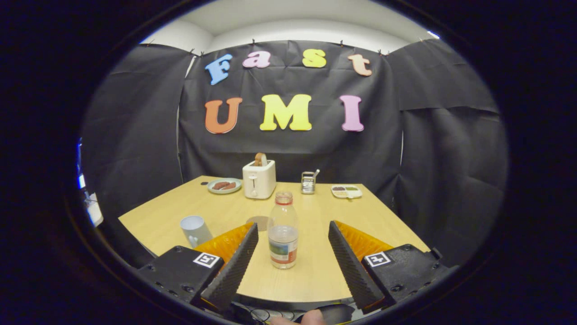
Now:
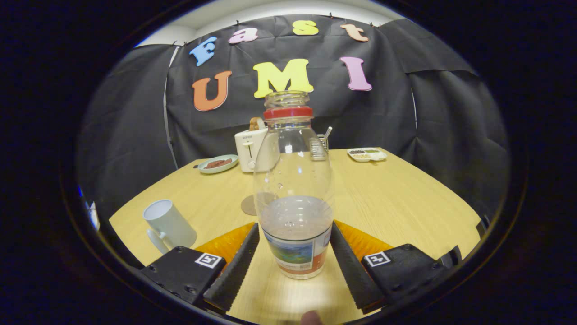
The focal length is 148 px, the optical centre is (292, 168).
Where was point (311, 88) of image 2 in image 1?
[309, 126]
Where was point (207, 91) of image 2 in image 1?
[218, 114]
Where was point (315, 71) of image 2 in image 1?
[316, 108]
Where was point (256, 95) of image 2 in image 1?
[261, 127]
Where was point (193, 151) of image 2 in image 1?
[199, 167]
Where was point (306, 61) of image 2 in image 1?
[309, 98]
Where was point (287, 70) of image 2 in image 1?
[291, 106]
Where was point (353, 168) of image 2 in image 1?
[333, 203]
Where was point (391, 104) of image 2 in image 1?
[379, 143]
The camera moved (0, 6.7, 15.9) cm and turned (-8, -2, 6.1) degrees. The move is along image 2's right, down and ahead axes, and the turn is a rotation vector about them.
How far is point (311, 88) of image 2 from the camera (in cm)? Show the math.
Same point in image 1: (309, 126)
Lens distortion: too large to triangulate
Depth by eye: about 72.7 cm
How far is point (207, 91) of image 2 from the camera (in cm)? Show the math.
Same point in image 1: (218, 114)
Lens distortion: too large to triangulate
Depth by eye: about 78.4 cm
